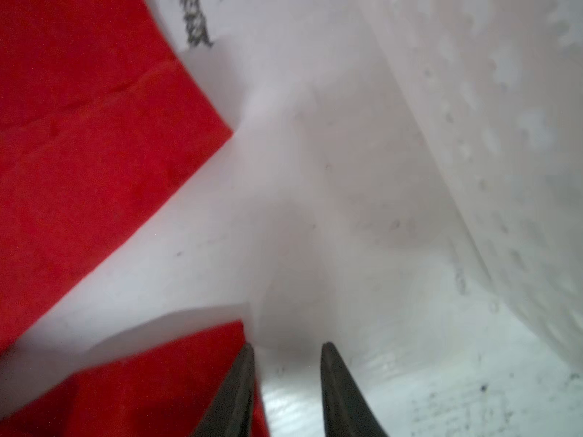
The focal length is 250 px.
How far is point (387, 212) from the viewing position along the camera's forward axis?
0.103m

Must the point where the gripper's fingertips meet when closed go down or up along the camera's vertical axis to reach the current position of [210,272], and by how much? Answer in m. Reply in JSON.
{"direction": "up", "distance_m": 0.028}

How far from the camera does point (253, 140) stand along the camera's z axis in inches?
4.07

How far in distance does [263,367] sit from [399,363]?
0.057 metres

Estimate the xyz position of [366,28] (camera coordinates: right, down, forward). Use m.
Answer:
(0.031, -0.075, 0.102)

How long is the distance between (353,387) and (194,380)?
2.65 inches

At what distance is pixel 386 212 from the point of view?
0.103 m

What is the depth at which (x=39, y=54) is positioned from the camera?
98 mm

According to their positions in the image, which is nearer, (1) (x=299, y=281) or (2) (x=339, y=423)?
(2) (x=339, y=423)

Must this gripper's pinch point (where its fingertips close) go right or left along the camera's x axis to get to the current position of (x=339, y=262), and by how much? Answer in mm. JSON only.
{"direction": "right", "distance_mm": 23}

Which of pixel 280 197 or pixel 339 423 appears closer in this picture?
pixel 339 423

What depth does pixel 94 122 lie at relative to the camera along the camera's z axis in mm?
98

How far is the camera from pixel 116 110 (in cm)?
9.9

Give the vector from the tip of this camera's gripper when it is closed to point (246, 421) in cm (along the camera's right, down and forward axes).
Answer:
(-1.2, 1.3, -1.4)

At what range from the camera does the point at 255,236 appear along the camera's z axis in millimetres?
104

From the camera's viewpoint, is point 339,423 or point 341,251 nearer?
point 339,423

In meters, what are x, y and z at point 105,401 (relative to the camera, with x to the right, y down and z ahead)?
(-0.076, 0.070, 0.100)

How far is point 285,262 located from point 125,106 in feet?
0.294

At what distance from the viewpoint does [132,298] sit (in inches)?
4.11

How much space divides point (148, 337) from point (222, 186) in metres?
0.068

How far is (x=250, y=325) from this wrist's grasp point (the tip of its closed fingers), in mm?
19

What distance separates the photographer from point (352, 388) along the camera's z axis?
7.2cm

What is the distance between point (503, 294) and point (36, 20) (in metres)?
0.219

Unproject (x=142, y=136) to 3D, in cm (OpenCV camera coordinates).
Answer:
(-6.1, -3.2, 10.0)

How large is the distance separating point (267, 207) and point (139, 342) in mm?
77
